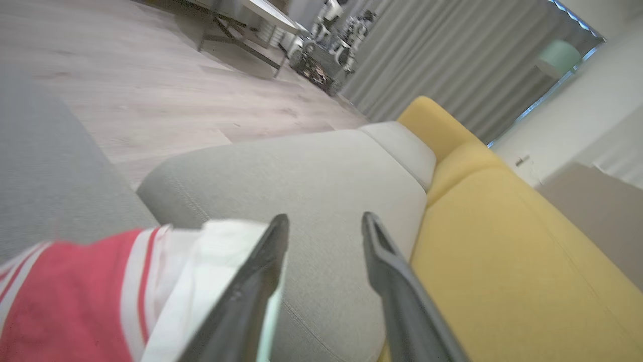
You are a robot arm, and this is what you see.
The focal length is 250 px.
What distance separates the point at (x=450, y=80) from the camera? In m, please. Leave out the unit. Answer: 2.850
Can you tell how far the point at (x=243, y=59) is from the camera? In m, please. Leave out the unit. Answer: 2.078
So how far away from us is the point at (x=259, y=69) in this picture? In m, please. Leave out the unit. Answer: 2.146
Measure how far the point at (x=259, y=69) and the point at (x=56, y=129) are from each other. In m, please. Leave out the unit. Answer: 2.093
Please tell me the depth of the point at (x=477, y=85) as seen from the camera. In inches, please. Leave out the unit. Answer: 108.2
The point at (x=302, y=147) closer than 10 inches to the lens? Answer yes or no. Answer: No.
